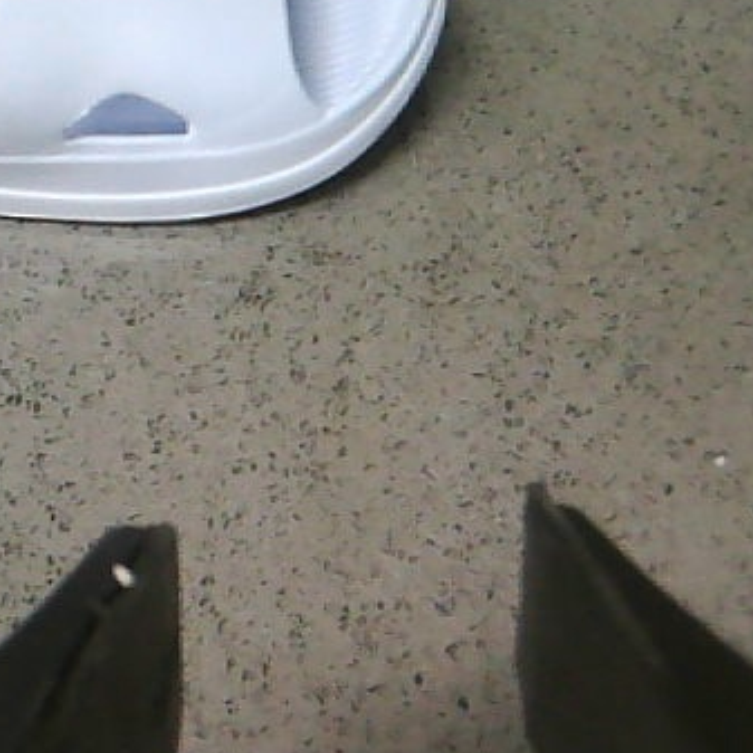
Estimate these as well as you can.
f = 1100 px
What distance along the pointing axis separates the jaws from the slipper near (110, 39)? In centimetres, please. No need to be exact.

approx. 18 centimetres

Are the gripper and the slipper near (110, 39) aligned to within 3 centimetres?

no

